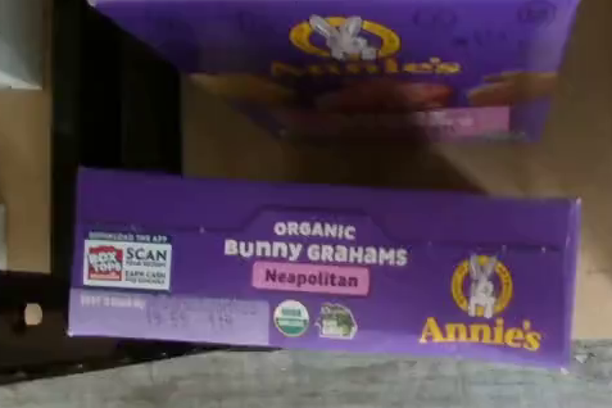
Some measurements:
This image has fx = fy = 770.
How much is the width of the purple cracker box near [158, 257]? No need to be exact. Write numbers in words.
forty-three millimetres
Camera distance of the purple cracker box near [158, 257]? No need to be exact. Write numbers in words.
two hundred ten millimetres
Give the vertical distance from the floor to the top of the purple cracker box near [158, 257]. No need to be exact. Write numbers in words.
two hundred seventy-seven millimetres
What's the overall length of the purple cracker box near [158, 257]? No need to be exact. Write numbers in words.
one hundred thirty-four millimetres
